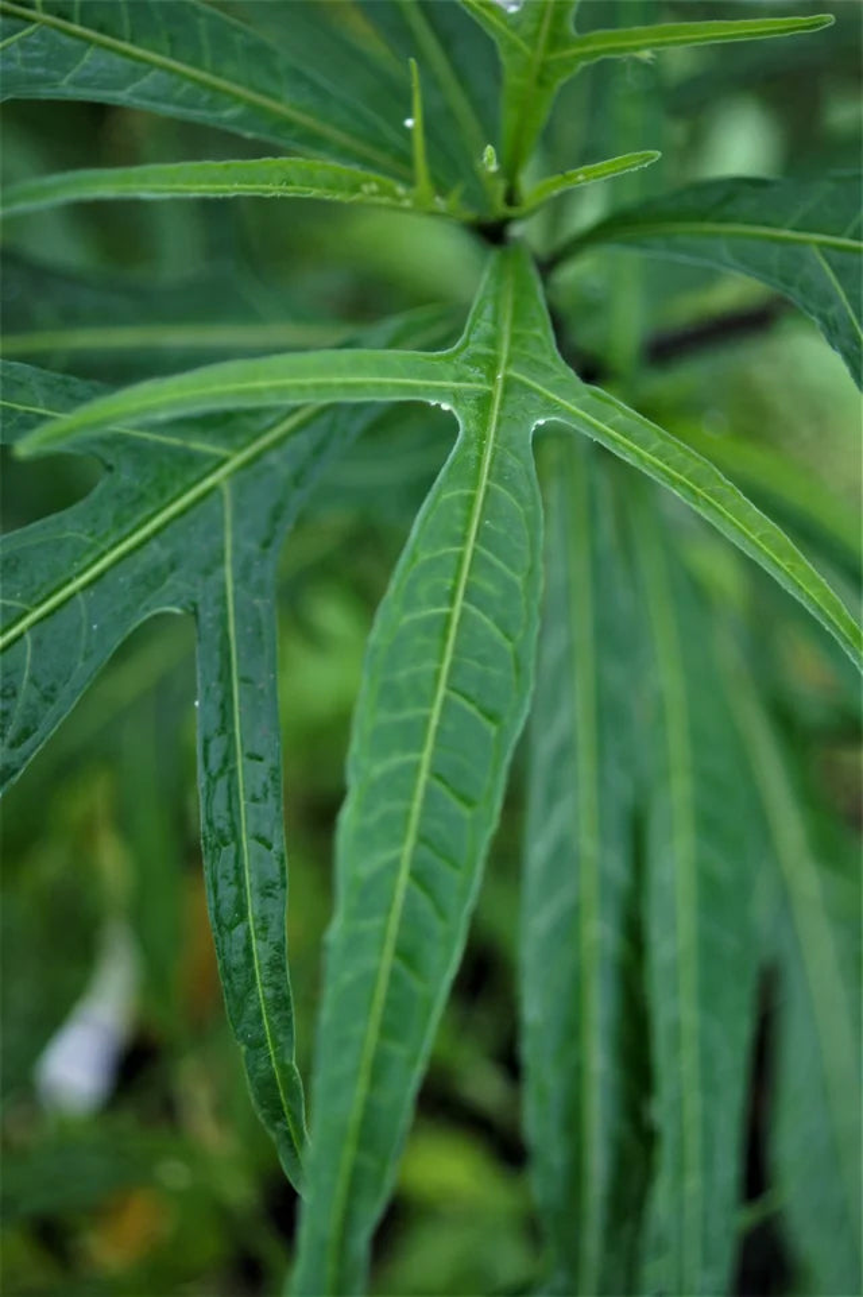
the depth at the narrow leaf segment at <696, 934>? Roughly 30.7 cm.
What's the depth to the point at <662, 735>? About 32.5 cm from the camera.
the camera and the point at <506, 538> less than 50 cm apart? yes
